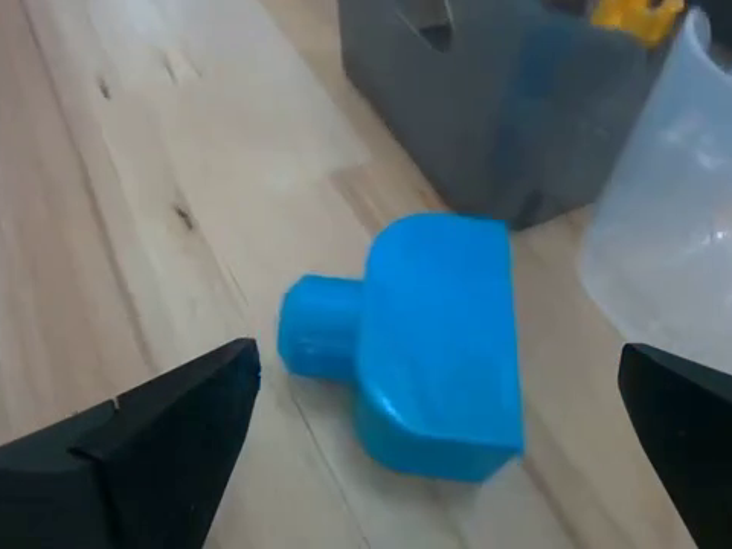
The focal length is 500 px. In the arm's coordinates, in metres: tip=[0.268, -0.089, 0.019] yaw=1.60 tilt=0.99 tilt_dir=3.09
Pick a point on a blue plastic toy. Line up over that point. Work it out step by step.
Blue plastic toy: at (403, 333)
Where the gripper would land: (439, 368)
Offset right in the picture ≈ -0.009 m
Offset up in the picture ≈ 0.009 m
Picture right, in the arm's axes = (cos(yaw), sin(yaw)) = (cos(1.60), sin(1.60)) = (-0.029, 1.000)
Picture up, in the arm's axes = (-sin(yaw), cos(yaw)) = (-1.000, -0.029)
Move = offset right * picture right + offset up * picture up = -0.009 * (-0.029, 1.000) + 0.009 * (-1.000, -0.029) = (-0.009, -0.009) m
New position = tip + move = (0.268, -0.089) + (-0.009, -0.009) = (0.259, -0.098) m
Length of the move = sqrt((-0.009)^2 + (-0.009)^2) = 0.013 m
Lined up to begin with (within 0.02 m)? 0.013 < 0.02, so yes
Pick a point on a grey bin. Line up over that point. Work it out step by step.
Grey bin: at (505, 89)
Where the gripper would land: (439, 368)
Offset right in the picture ≈ 0.016 m
Offset up in the picture ≈ 0.067 m
Picture right, in the arm's axes = (cos(yaw), sin(yaw)) = (cos(1.60), sin(1.60)) = (-0.029, 1.000)
Picture up, in the arm's axes = (-sin(yaw), cos(yaw)) = (-1.000, -0.029)
Move = offset right * picture right + offset up * picture up = 0.016 * (-0.029, 1.000) + 0.067 * (-1.000, -0.029) = (-0.067, 0.014) m
New position = tip + move = (0.268, -0.089) + (-0.067, 0.014) = (0.201, -0.075) m
Length of the move = sqrt((-0.067)^2 + 0.014^2) = 0.068 m
Lined up to begin with (within 0.02 m)? 0.068 >= 0.02, so no
